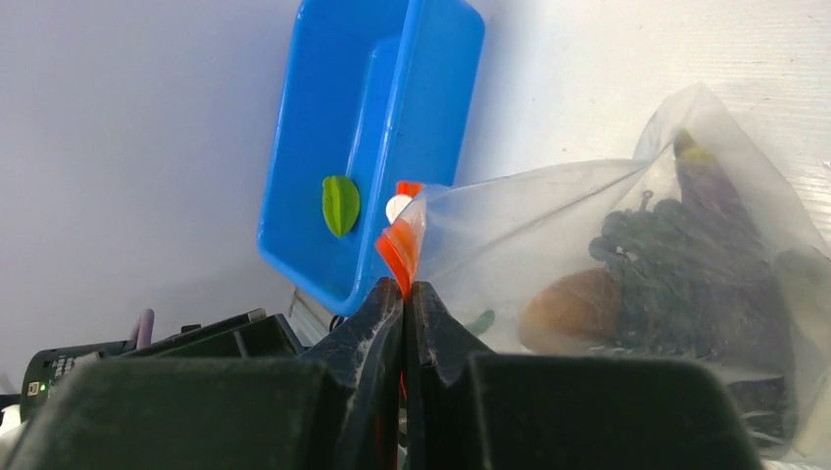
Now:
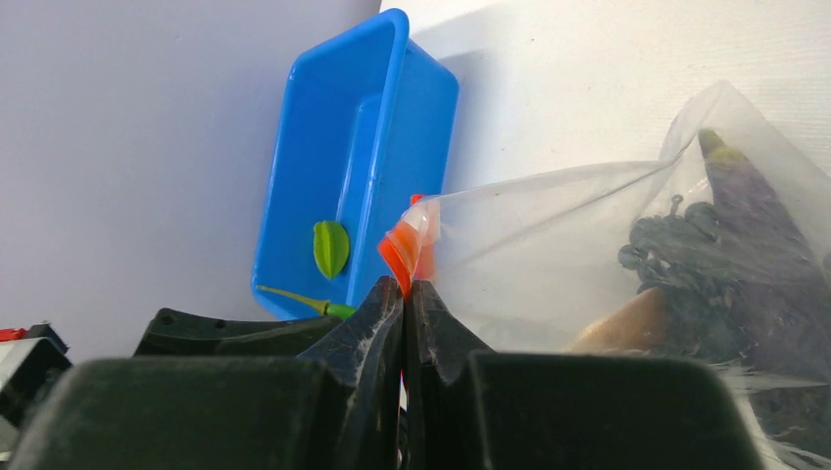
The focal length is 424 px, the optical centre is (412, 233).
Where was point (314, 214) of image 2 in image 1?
[323, 169]
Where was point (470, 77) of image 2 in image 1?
[499, 17]
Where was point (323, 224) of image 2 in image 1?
[333, 180]
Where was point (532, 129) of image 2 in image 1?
[569, 77]
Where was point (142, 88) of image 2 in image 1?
[137, 26]
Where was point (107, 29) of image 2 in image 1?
out of view
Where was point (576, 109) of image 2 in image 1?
[622, 52]
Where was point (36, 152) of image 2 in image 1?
[25, 94]
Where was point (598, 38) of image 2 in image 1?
out of view
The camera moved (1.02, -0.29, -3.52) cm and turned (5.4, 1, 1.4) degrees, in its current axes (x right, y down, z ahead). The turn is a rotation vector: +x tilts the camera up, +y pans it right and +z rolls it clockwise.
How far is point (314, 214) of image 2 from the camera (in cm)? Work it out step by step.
Same point in image 1: (323, 169)
Lens distortion: small
Corrected for the turn = (323, 169) rotated by (-5.4, -1, -1.4) degrees = (315, 212)
Parallax in y = 212 − 214 = -2 px, too small to triangulate
Depth ≈ 70.4 cm
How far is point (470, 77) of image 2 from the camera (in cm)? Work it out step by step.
Same point in image 1: (499, 17)
Lens distortion: small
Corrected for the turn = (499, 17) rotated by (-5.4, -1, -1.4) degrees = (483, 64)
Parallax in x = 483 − 470 = 13 px
Pixels from centre = 483 − 412 = 71 px
Depth = (focal length × move right − pixels from centre × move ahead) / parallax = (424 × 1.02 − 71 × (-3.52)) / 13 = (432.48 − (-249.92)) / 13 = 682.4 / 13 = 52.5 cm
